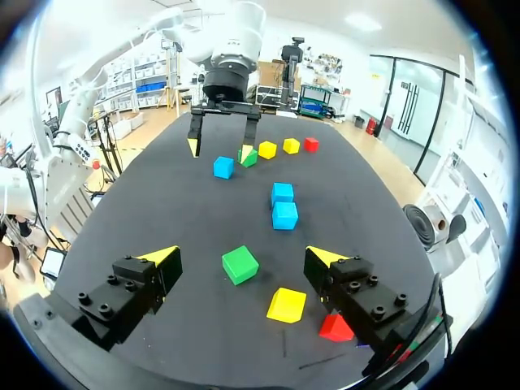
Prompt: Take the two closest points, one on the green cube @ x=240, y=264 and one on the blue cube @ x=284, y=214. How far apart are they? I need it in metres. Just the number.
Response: 0.066

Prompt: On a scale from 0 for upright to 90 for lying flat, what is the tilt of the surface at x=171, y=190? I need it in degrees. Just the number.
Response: 90

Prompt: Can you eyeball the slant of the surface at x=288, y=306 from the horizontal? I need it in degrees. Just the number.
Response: 2

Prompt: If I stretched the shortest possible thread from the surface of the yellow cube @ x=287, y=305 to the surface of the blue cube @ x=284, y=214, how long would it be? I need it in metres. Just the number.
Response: 0.101

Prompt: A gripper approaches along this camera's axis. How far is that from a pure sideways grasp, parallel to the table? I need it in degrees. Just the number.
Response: 42

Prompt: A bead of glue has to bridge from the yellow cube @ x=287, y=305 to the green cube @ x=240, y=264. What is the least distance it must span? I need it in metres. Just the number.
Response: 0.033

